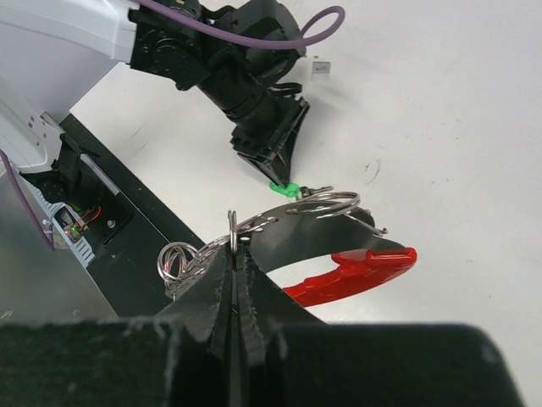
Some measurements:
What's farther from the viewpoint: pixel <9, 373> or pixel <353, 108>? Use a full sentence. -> Between pixel <9, 373> and pixel <353, 108>, the greater distance from the camera belongs to pixel <353, 108>.
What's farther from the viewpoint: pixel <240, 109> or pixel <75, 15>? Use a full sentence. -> Between pixel <240, 109> and pixel <75, 15>, the greater distance from the camera belongs to pixel <240, 109>.
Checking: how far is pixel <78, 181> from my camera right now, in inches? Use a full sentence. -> The distance from the camera to pixel <78, 181> is 22.0 inches.
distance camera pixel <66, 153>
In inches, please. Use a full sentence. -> In camera coordinates, pixel <66, 153> has a depth of 20.7 inches.
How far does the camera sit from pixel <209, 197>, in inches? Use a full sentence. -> The distance from the camera to pixel <209, 197> comes out to 22.3 inches.
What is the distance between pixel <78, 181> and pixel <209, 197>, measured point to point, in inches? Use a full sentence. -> The 3D distance between pixel <78, 181> and pixel <209, 197> comes to 8.4 inches.
